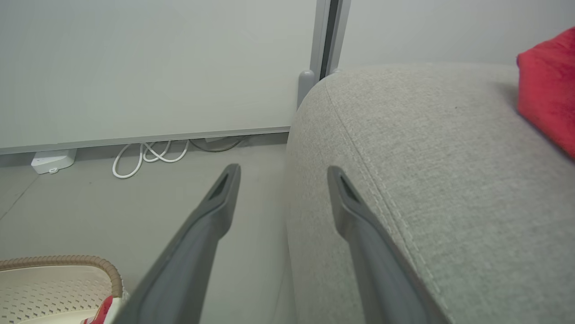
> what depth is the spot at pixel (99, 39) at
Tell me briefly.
0.414 m from the camera.
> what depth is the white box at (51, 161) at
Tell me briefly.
0.568 m from the camera.
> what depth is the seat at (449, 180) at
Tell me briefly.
0.125 m from the camera.
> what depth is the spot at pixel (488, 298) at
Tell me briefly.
0.085 m from the camera.
